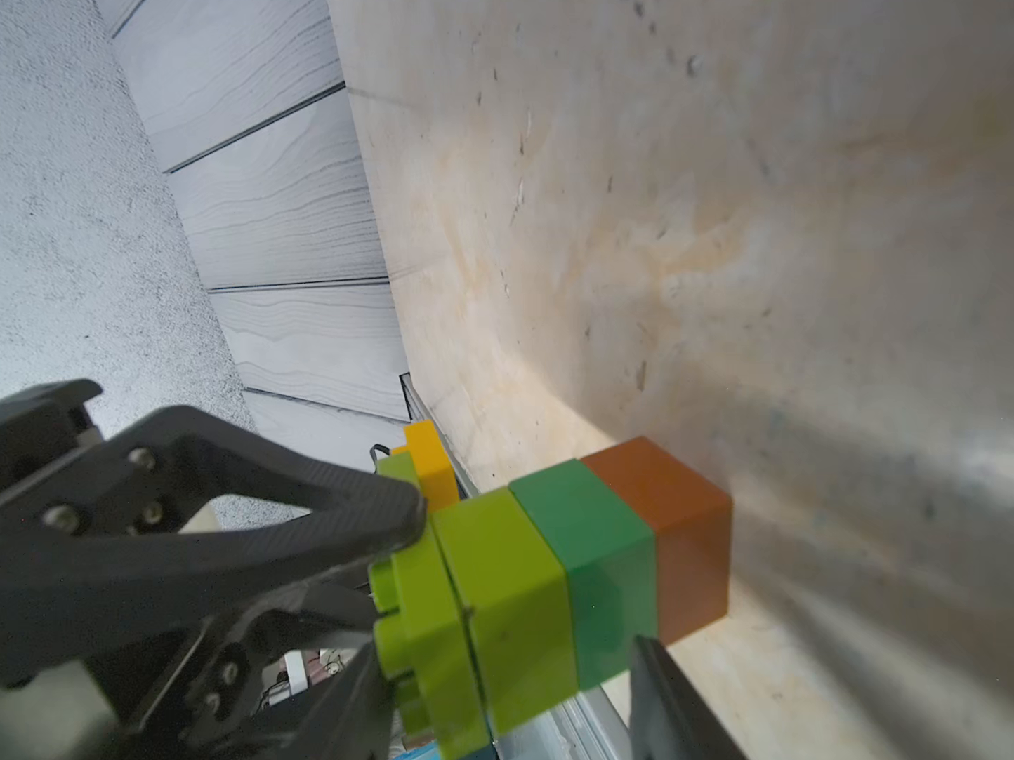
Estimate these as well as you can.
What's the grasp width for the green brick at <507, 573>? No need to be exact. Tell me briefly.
The green brick at <507, 573> is roughly 2 centimeters across.

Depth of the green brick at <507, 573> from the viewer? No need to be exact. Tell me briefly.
The range from the camera to the green brick at <507, 573> is 8 centimeters.

